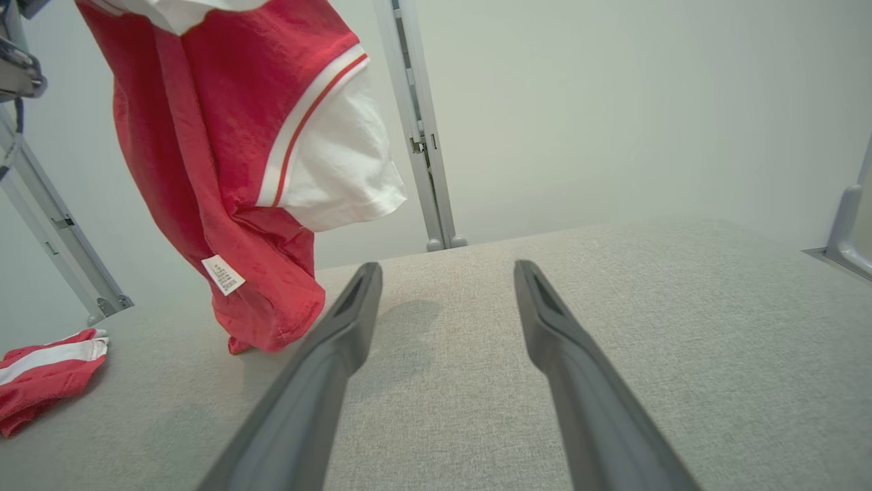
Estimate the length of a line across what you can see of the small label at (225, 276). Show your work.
True size ≈ 2.7 cm
Edge pixels: (211, 257), (235, 289)
Size in pixels = √((235 − 211)² + (289 − 257)²) = 40 px
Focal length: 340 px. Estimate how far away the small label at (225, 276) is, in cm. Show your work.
Depth = focal length × true size ÷ size in pixels = 340 × 2.7 ÷ 40 = 23.0 cm
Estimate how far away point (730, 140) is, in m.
0.723
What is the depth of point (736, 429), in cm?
20.5
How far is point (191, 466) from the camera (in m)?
0.252
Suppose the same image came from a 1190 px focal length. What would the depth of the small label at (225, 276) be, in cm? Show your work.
Depth = focal length × true size ÷ size in pixels = 1190 × 2.7 ÷ 40 = 80.3 cm
